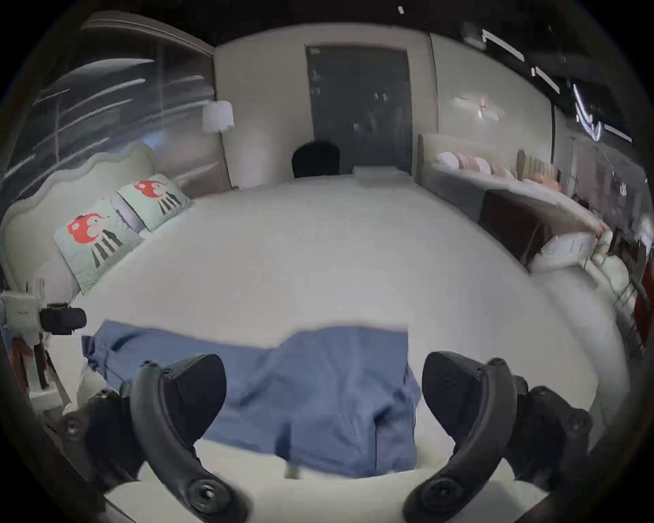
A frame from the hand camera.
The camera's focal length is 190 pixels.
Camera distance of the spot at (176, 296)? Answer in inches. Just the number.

13.1

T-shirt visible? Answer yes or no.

Yes.

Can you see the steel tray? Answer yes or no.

No.

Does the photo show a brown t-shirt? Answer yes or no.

No.

